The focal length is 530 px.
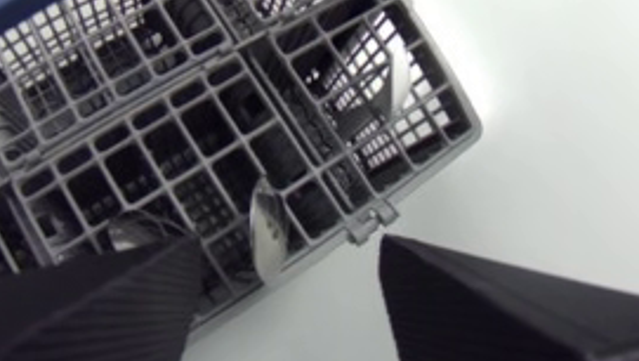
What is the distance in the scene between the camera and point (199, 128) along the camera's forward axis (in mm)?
177

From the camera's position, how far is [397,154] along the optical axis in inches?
7.46

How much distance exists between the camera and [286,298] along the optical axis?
287mm

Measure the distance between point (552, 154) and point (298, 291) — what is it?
0.644 ft

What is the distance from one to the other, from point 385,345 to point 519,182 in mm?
136

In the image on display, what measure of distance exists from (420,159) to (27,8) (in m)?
0.149

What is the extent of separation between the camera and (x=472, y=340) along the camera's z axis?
0.225ft

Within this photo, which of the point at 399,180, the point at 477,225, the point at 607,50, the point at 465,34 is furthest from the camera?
the point at 607,50

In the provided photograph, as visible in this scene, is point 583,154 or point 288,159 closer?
point 288,159

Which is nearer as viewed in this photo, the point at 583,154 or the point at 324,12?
the point at 324,12

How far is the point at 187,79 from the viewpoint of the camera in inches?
6.70

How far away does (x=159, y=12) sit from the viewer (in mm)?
178

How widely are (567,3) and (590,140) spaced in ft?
0.364

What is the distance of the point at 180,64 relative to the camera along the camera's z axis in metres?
0.170

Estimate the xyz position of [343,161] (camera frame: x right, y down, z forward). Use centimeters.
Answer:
(0.8, -0.6, 18.2)

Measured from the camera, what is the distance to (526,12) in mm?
361

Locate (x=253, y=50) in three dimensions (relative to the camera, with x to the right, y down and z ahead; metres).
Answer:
(-0.023, -0.045, 0.180)

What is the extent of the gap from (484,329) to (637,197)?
369 mm

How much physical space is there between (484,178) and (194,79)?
21.7 centimetres

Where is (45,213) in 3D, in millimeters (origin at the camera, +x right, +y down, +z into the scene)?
(-88, 13, 157)

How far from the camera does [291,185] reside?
0.579 ft

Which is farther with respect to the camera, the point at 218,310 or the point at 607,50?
the point at 607,50

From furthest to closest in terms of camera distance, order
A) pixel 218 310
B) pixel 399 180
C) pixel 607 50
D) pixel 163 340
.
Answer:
pixel 607 50, pixel 399 180, pixel 218 310, pixel 163 340
